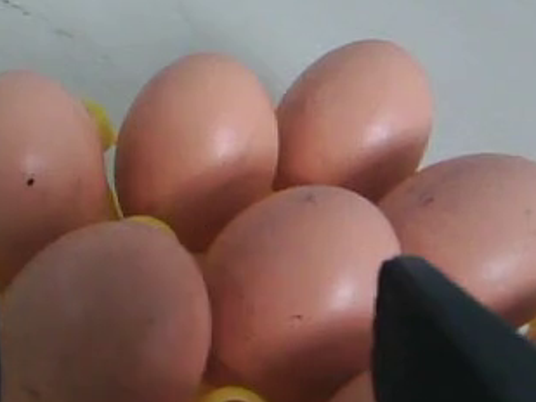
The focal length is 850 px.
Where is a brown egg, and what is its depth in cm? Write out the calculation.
Pixel: (196, 139)
Endpoints: (161, 218), (244, 68)
Span in the image = √((244 − 161)² + (218 − 68)²) = 171 px
Real span ≈ 4.4 cm
Depth = focal length × real span / span in the image = 850 × 4.4 / 171 = 21.9 cm
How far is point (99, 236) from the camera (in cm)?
16.4
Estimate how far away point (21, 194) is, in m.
0.183
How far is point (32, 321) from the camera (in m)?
0.156
